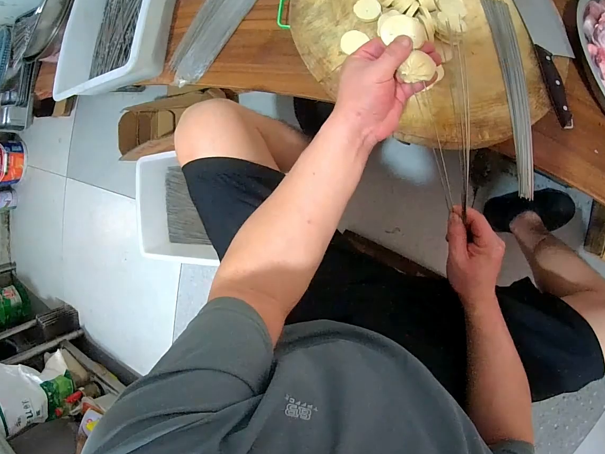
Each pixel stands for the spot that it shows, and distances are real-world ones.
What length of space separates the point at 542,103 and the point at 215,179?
492mm

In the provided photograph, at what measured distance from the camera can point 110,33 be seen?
604 millimetres

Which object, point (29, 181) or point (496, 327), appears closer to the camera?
point (496, 327)

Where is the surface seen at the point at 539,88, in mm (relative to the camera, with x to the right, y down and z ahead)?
(353, -217, 358)

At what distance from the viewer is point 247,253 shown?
0.32m

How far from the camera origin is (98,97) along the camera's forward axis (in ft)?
3.55

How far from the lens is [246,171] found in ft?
1.39

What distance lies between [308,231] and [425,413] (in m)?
0.21

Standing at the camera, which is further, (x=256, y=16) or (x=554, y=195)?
(x=554, y=195)

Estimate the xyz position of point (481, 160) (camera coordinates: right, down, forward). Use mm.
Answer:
(454, -179, 729)

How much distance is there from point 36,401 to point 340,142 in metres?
1.29

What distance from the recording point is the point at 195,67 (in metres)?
0.59

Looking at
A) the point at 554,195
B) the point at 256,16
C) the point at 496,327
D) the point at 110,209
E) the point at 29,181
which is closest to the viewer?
the point at 496,327

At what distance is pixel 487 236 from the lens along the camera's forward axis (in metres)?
0.33

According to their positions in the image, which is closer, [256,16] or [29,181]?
[256,16]

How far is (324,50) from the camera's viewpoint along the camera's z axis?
0.46 m

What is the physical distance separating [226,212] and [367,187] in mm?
469

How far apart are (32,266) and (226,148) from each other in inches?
71.91

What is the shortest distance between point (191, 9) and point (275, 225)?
1.976 ft

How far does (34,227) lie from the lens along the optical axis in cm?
134.8

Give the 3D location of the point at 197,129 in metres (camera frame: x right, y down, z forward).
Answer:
(-0.137, -0.133, 0.407)

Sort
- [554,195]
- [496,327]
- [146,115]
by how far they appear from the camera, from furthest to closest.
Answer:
[146,115], [554,195], [496,327]

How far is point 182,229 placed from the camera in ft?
3.45
